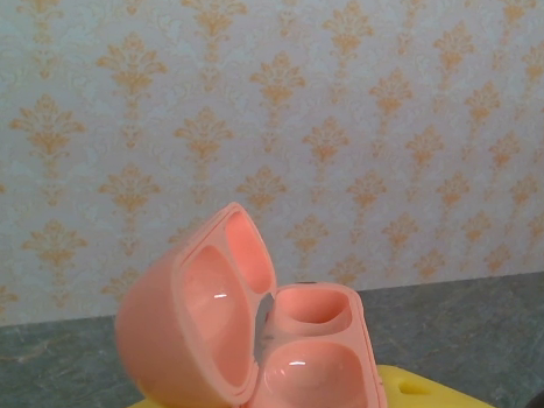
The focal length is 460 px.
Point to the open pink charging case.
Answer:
(303,402)

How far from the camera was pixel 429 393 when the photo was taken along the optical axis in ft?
0.24

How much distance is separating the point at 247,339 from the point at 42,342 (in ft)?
1.62

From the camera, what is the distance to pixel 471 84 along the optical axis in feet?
1.85

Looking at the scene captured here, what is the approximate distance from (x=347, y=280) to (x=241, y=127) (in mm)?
279

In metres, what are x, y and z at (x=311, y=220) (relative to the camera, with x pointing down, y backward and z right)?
(0.022, -0.578, 0.051)

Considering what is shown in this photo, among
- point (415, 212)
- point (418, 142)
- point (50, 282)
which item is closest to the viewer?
point (50, 282)

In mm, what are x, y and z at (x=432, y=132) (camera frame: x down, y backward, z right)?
(-92, -577, 206)

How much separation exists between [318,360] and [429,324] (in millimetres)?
587

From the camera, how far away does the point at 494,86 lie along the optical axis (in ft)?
1.89

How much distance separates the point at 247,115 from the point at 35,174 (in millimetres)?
213

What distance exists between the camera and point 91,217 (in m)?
0.49

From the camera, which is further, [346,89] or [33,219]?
[346,89]

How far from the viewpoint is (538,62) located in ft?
1.90

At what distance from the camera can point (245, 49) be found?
0.46 meters

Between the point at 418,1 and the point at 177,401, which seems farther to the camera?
the point at 418,1

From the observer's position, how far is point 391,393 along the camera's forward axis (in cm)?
7.4

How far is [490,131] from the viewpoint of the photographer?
60.6cm
